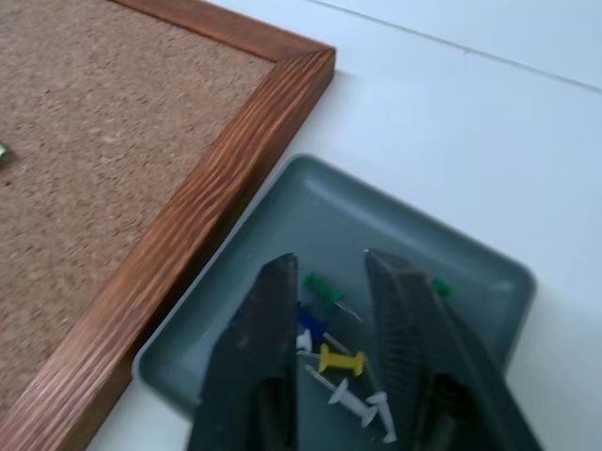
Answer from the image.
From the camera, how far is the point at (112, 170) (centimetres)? That's 13.3 cm.
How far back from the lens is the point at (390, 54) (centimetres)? 18.4 cm from the camera.
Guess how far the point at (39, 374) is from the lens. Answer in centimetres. Roughly 10.3 cm.
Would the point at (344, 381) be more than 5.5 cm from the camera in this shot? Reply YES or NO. YES
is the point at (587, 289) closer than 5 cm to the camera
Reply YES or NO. NO
